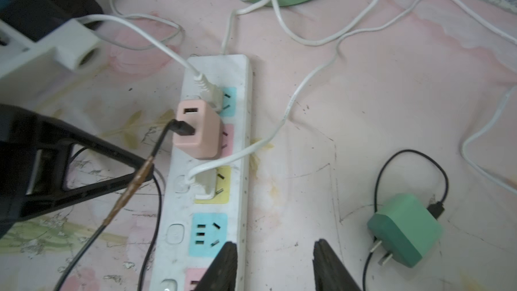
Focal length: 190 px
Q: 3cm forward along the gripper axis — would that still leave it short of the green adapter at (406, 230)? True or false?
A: true
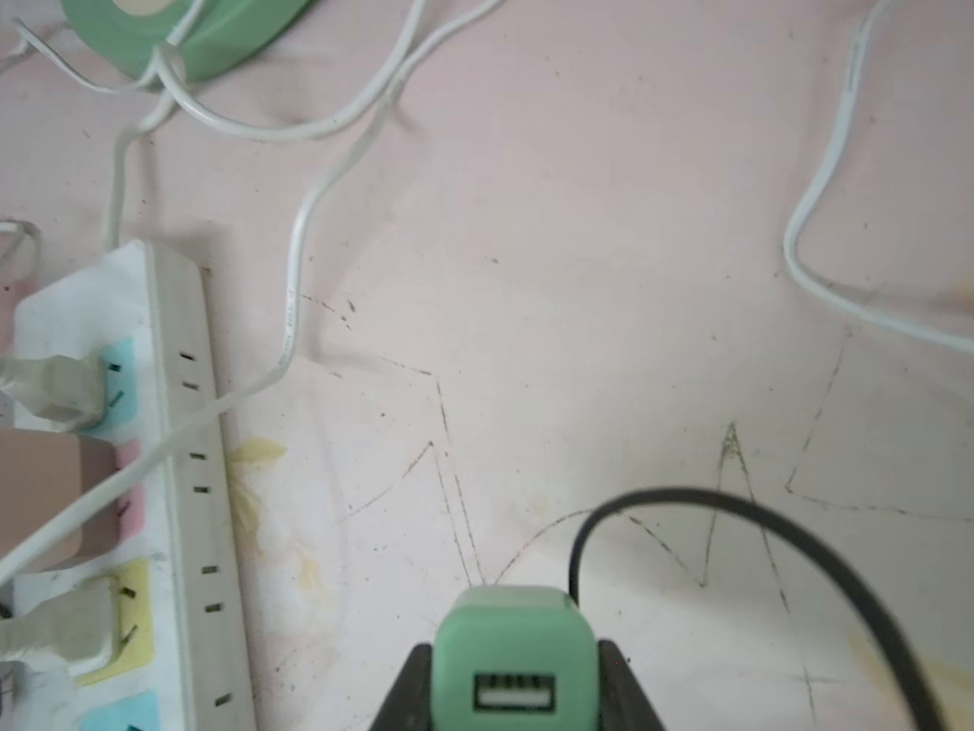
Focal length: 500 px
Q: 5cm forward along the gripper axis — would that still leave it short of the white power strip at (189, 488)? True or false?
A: true
